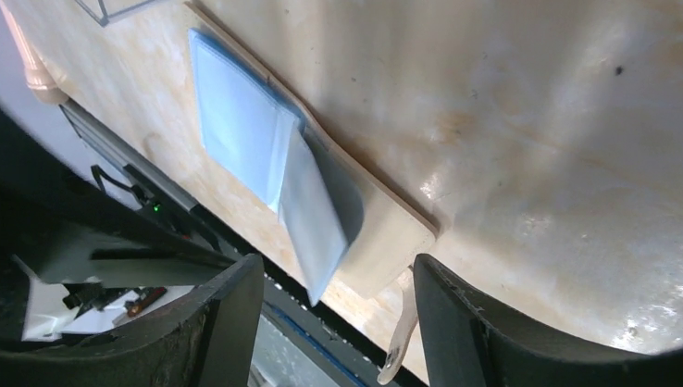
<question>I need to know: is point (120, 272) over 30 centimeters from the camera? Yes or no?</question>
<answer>no</answer>
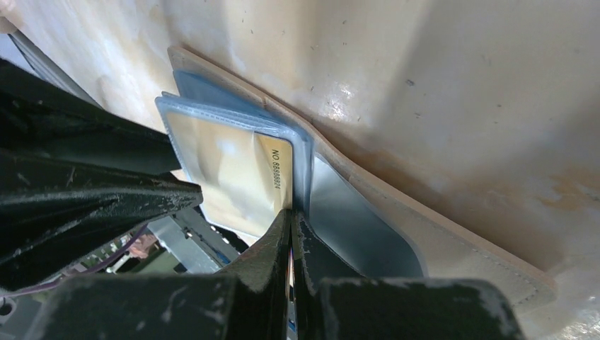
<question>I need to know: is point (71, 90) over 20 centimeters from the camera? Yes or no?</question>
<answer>yes</answer>
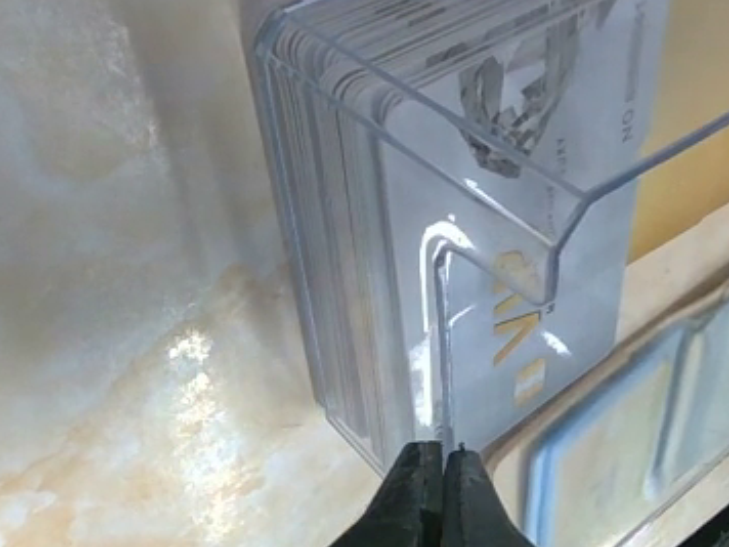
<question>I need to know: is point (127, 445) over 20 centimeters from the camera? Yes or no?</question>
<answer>no</answer>
